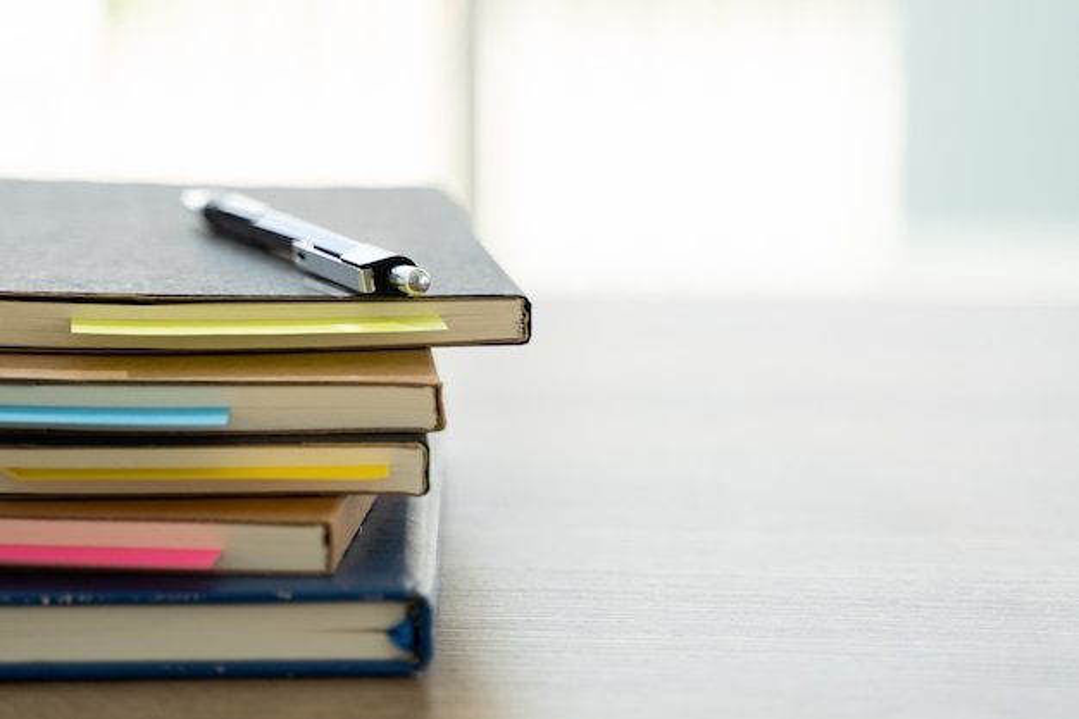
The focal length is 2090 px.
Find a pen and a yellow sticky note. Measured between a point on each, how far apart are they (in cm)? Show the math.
Pen: at (309, 245), depth ≈ 45.8 cm
Yellow sticky note: at (257, 328), depth ≈ 41.2 cm
Offset across the image ≈ 1.9 cm
Depth offset = 45.8 - 41.2 = 4.6 cm
Distance = √(offset across the image² + depth offset²) = √(1.9² + 4.6²) = 5.0 cm
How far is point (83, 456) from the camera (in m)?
0.401
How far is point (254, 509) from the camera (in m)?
0.401
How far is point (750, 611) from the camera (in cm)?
44.0
